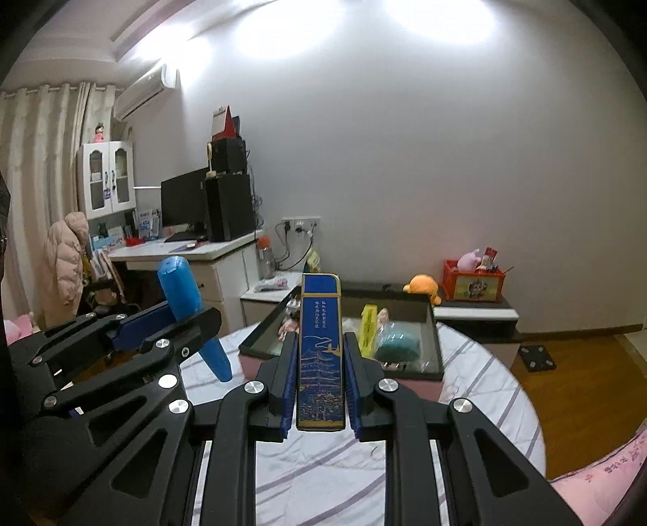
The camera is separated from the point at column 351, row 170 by 127.4 cm.
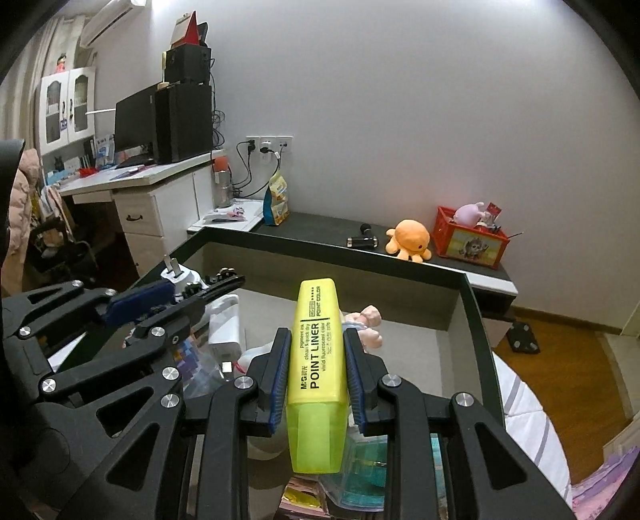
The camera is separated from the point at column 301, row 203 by 119.4 cm.
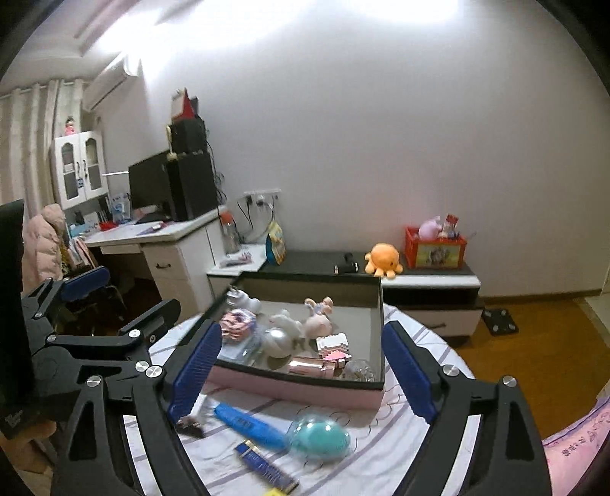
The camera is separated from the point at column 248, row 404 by 25.5 cm.
